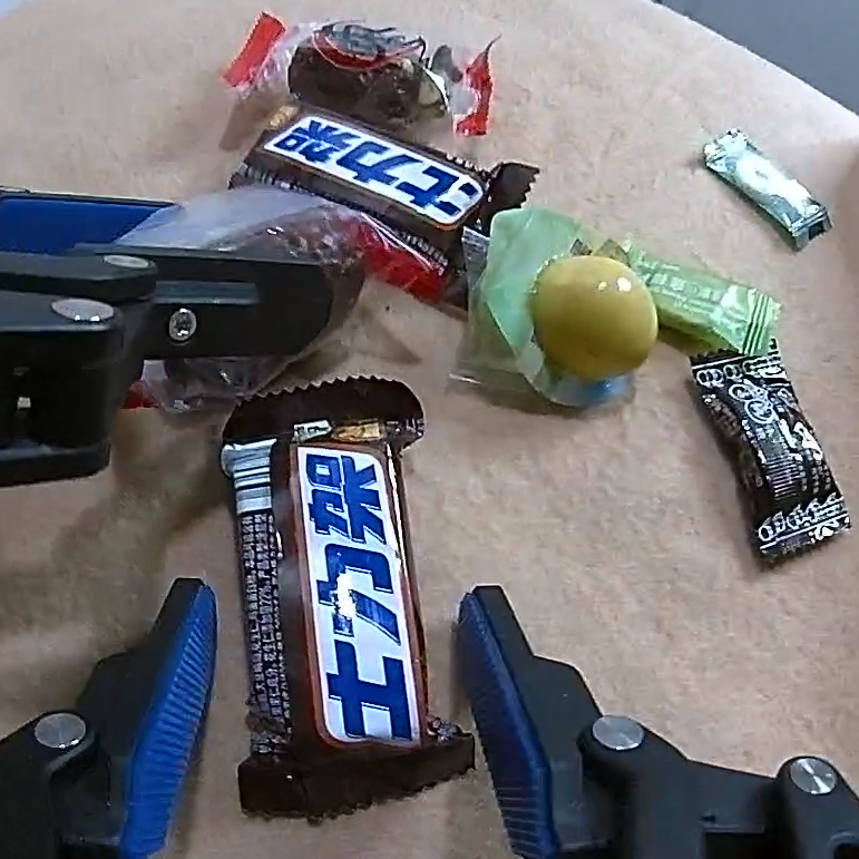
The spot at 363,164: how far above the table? 1.9 cm
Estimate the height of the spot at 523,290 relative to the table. 1.9 cm
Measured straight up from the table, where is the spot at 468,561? 0.0 cm
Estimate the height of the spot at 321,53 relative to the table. 2.5 cm
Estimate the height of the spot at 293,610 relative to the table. 1.9 cm
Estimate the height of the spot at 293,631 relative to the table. 1.9 cm
